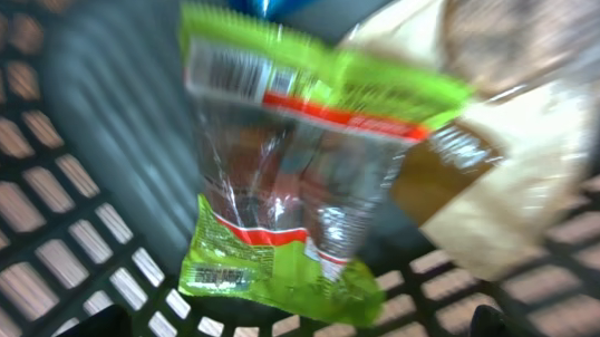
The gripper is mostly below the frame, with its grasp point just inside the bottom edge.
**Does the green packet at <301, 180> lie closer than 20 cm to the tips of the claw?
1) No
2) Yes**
2

